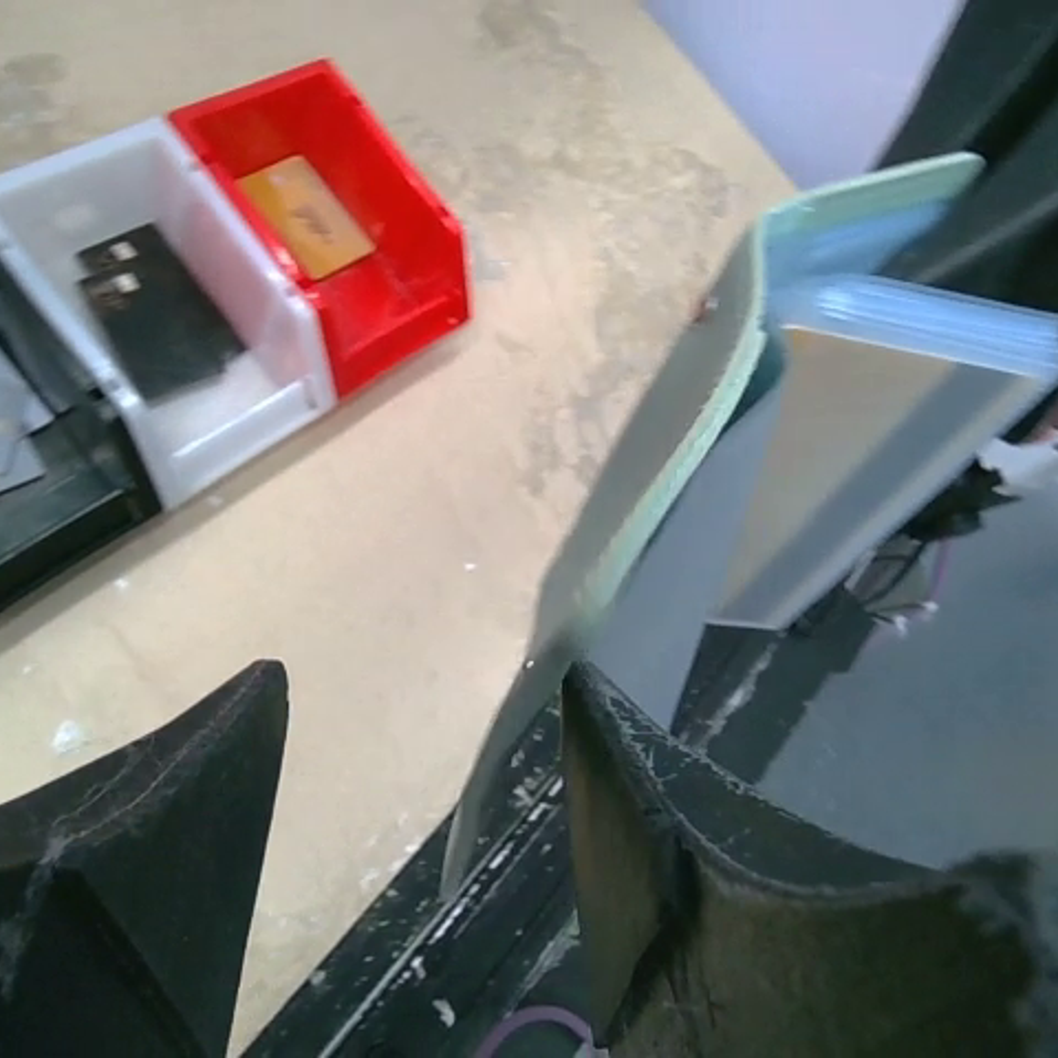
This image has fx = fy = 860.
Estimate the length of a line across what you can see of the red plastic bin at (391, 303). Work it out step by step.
Real span ≈ 18.4 cm
Opposite edges: (260, 82), (421, 347)
Apparent span = √((421 − 260)² + (347 − 82)²) = 310 px
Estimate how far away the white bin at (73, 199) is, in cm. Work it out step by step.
Real span ≈ 18.6 cm
Opposite edges: (64, 153), (265, 447)
Apparent span = √((265 − 64)² + (447 − 153)²) = 356 px
Depth = focal length × real span ÷ apparent span = 860 × 18.6 ÷ 356 = 44.9 cm
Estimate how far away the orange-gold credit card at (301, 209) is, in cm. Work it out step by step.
Real span ≈ 8.5 cm
Opposite edges: (269, 167), (344, 265)
Apparent span = √((344 − 269)² + (265 − 167)²) = 123 px
Depth = focal length × real span ÷ apparent span = 860 × 8.5 ÷ 123 = 59.4 cm
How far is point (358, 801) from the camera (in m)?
0.492
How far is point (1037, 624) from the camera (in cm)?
75.7
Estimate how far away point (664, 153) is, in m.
0.750
